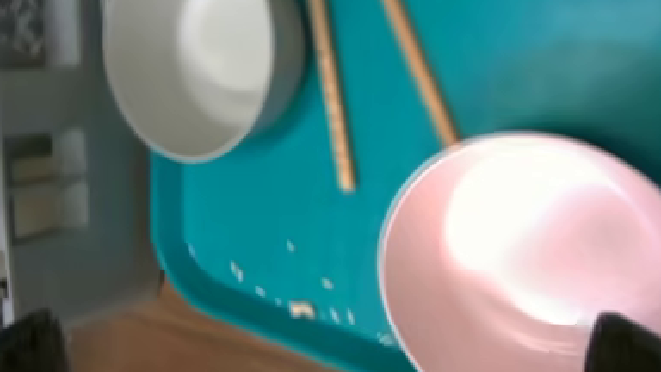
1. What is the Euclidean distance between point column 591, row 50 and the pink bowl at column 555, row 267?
9.2 cm
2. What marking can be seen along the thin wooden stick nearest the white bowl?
Small dark marks
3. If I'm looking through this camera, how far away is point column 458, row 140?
25.9 cm
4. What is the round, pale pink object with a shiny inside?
It is a pink bowl.
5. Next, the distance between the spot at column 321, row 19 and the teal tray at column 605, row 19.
13.0 cm
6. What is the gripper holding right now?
Nothing visible
